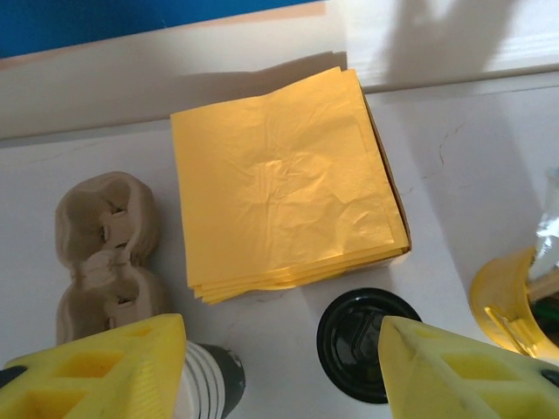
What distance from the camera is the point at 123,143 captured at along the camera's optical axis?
1.575 ft

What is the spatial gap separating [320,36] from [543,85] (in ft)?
0.870

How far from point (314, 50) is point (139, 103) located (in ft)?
0.809

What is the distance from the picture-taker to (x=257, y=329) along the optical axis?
14.32 inches

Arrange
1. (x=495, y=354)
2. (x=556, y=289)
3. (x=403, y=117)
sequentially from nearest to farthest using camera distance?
(x=495, y=354) < (x=556, y=289) < (x=403, y=117)

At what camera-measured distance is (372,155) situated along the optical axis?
0.341 metres

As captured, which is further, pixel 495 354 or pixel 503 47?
pixel 503 47

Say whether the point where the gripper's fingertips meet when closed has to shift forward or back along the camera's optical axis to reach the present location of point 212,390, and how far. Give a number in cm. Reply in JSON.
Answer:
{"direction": "forward", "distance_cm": 14.7}

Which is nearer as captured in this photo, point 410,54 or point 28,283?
point 410,54

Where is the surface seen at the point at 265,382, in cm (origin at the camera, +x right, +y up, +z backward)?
(-1.3, -17.5, -34.5)

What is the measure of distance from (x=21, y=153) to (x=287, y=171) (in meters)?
0.432

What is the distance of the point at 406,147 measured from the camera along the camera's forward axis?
39.4 centimetres

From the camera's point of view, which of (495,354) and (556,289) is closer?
(495,354)

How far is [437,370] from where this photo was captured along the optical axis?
64 millimetres

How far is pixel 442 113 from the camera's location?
0.398 meters

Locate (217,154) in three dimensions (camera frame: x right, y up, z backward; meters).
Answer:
(-0.066, 0.060, -0.371)

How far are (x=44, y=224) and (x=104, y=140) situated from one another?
0.140 meters

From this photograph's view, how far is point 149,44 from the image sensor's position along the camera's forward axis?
0.371 meters

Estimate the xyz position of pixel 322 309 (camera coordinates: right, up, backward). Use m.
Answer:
(0.047, -0.104, -0.356)

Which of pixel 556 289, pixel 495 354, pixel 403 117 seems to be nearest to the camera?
pixel 495 354

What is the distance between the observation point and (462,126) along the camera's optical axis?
0.388m

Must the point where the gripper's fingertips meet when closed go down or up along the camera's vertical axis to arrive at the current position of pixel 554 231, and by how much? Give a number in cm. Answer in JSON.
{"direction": "up", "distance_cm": 2.2}

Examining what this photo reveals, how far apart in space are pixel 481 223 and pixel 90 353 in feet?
1.231

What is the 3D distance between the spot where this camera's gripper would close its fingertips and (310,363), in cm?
27.8

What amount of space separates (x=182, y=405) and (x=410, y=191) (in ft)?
0.980

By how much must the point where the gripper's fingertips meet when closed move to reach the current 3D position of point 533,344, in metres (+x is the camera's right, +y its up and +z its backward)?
(0.171, -0.057, -0.135)

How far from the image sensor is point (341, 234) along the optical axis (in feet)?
1.051
